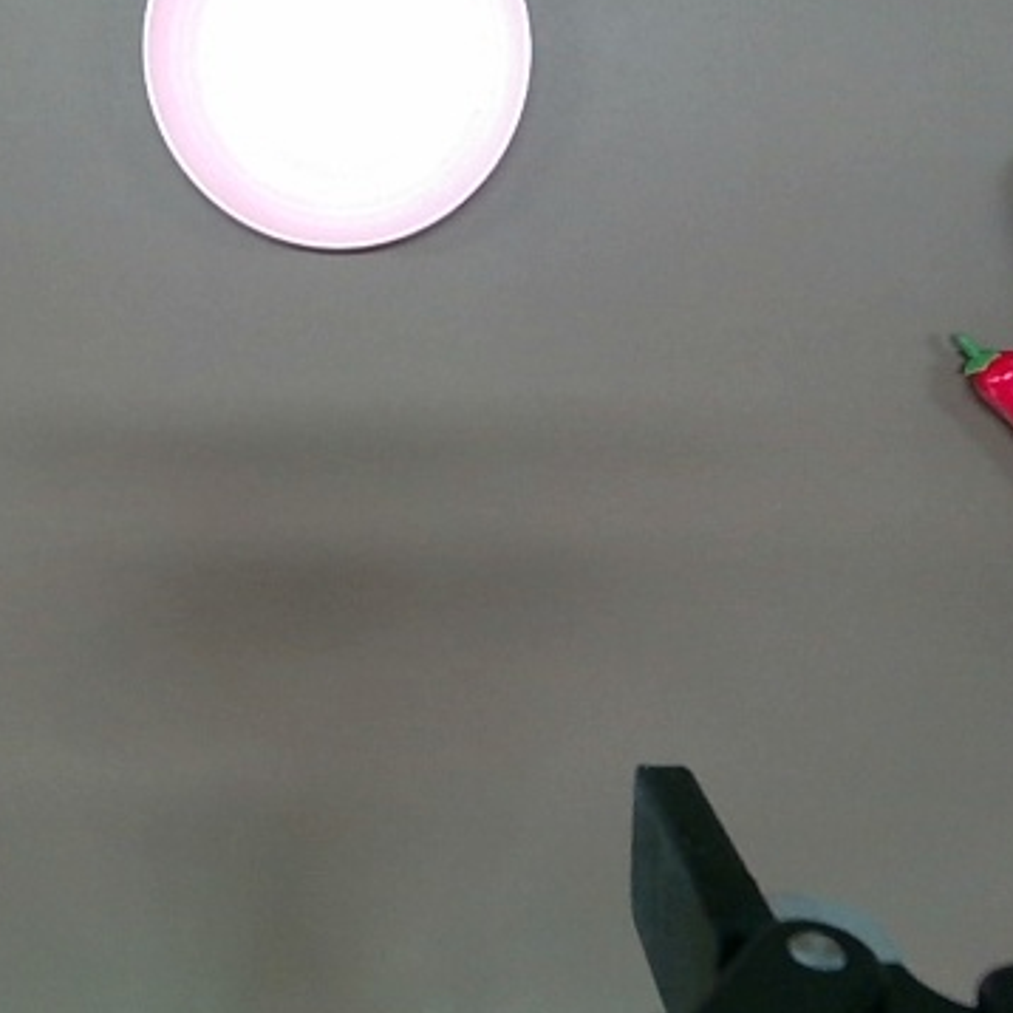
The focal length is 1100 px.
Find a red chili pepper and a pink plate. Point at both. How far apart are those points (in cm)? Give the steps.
Red chili pepper: at (1005, 377), depth: about 58.9 cm
Pink plate: at (338, 24), depth: about 57.0 cm
Offset across the image: about 40.5 cm
Depth offset = 58.9 - 57.0 = 1.9 cm
Distance = sqrt(offset across the image^2 + depth offset^2) = sqrt(40.5^2 + 1.9^2) = 40.5 cm
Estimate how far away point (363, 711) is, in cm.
64.2
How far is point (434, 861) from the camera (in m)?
0.66
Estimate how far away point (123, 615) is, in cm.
63.2
